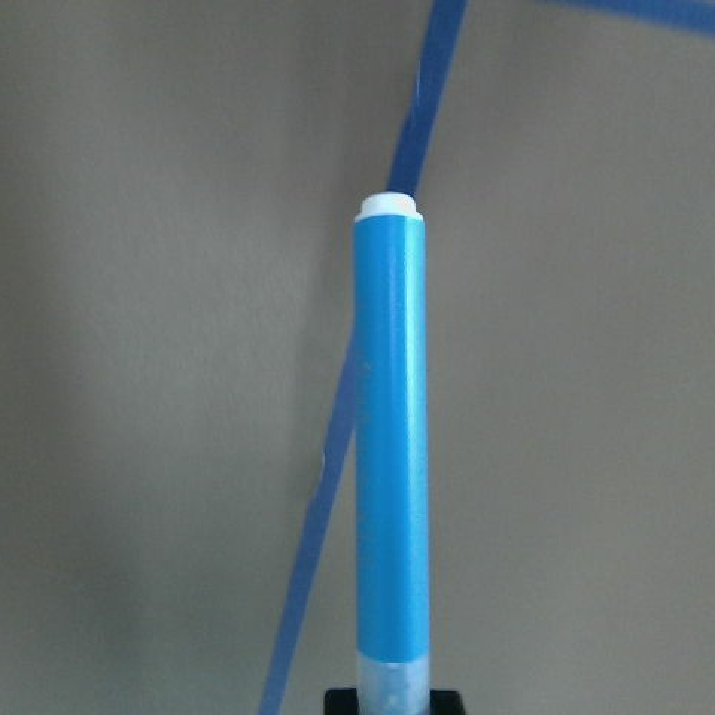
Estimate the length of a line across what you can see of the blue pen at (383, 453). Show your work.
Physical size: about 1.4 cm
Edge pixels: (357, 454), (427, 453)
Size in the image = sqrt((427 - 357)^2 + (454 - 453)^2) = 70 px
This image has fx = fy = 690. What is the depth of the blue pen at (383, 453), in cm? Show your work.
Distance from the camera = focal length * physical size / size in the image = 690 * 1.4 / 70 = 13.8 cm
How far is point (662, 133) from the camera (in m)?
0.227
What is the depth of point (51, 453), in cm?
26.8
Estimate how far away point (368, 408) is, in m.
0.140
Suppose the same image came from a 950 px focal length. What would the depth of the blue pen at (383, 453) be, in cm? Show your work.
Distance from the camera = focal length * physical size / size in the image = 950 * 1.4 / 70 = 19.0 cm
